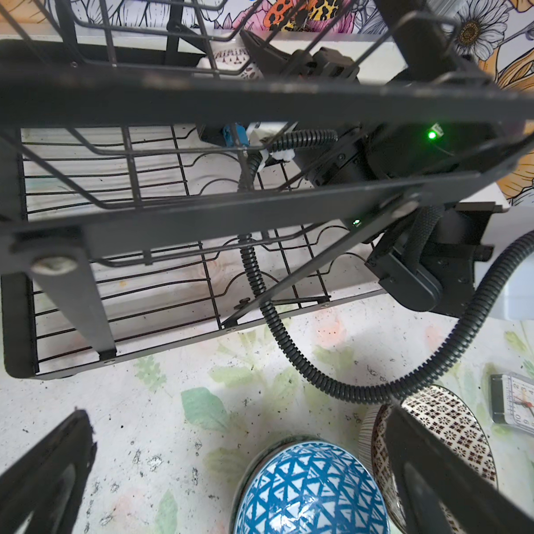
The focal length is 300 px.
Which side of the photo is the dish rack seen at column 122, row 214 not on, left or right?
right
Should the camera pan left to bring the dish rack seen at column 122, row 214 to the centre of the shot?
yes
